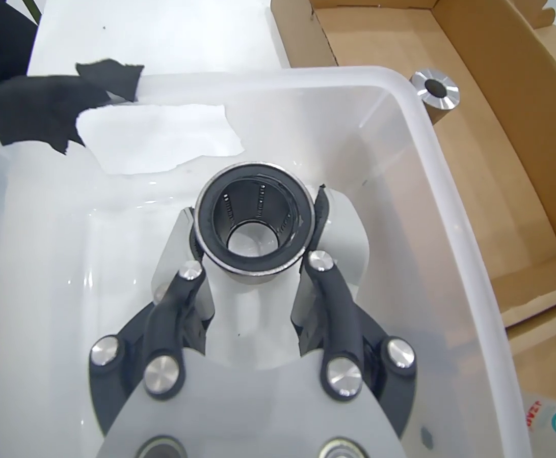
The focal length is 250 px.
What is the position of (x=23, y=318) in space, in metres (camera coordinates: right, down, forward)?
(-0.150, 0.054, 0.130)

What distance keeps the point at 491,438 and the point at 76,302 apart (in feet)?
0.69

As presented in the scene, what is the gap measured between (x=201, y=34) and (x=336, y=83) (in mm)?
198

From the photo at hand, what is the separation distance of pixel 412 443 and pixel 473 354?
0.07m

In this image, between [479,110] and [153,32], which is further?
[479,110]

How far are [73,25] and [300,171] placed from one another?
0.876ft

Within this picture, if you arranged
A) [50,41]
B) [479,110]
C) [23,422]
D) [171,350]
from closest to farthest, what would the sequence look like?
[171,350], [23,422], [50,41], [479,110]

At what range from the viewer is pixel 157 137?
0.11 m

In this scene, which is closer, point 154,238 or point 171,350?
point 171,350

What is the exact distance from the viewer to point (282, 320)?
0.17 m

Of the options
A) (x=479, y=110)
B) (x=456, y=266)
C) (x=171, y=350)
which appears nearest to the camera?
(x=171, y=350)

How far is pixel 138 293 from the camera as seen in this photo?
6.12 inches

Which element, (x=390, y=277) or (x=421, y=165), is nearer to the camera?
(x=421, y=165)

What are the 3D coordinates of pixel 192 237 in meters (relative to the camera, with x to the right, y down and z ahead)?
(-0.037, 0.003, 0.102)

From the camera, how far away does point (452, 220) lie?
0.09m

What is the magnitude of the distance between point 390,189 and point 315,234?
44 mm

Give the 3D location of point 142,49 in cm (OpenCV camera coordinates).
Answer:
(-12.7, -16.8, 20.0)

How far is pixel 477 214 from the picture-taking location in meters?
0.20

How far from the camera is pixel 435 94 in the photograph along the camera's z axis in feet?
0.56

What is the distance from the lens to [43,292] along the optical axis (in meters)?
0.14

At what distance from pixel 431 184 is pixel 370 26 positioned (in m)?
0.26

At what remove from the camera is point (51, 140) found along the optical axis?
0.09 m

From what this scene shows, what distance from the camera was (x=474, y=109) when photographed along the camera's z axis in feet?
0.77
